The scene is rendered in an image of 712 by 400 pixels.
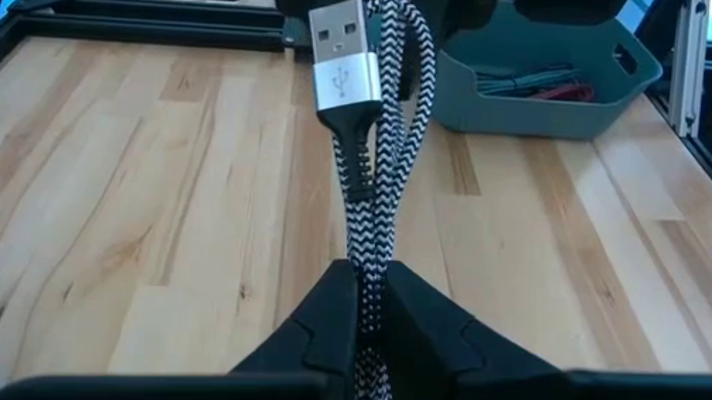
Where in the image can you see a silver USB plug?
[343, 62]

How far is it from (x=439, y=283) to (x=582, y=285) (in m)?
0.110

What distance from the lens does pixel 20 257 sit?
312mm

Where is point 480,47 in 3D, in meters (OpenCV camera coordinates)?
(0.139, -0.171, 0.522)

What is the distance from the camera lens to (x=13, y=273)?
302mm

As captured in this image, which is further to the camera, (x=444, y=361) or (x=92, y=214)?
(x=92, y=214)

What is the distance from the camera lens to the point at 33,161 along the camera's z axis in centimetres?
37.7

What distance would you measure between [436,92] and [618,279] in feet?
0.733

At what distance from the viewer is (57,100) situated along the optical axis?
436 mm

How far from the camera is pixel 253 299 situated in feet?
1.019

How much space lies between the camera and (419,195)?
398 mm

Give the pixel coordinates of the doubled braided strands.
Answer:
[365, 293]

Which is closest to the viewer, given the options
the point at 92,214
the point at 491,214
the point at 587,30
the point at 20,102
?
the point at 92,214

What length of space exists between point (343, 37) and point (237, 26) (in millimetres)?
491

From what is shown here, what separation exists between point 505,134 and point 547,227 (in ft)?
0.398

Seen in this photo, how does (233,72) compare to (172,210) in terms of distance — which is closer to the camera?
(172,210)

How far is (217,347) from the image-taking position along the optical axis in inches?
11.20

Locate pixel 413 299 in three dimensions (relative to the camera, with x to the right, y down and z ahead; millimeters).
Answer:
(10, 18, 84)

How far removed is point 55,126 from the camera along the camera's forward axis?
41.1cm
